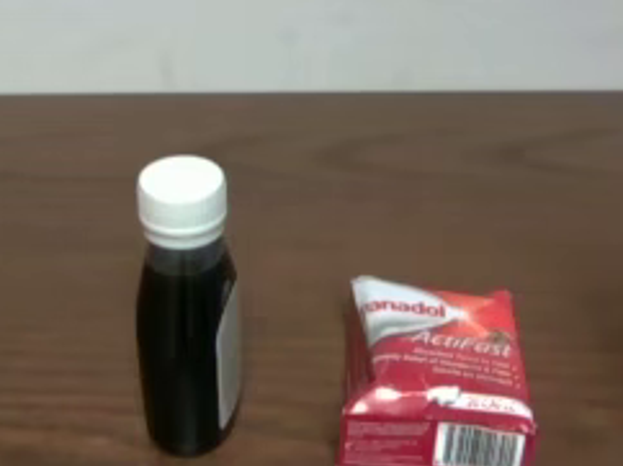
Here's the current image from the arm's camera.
Query: To remove the bottle seen at (x=189, y=279) from the shot by discarding one half, right or left, which half goes?
Result: left
Query: With columns numbered from the left edge, is the column shift that would bring the bottle seen at (x=189, y=279) to the centre negative or positive?
Result: positive
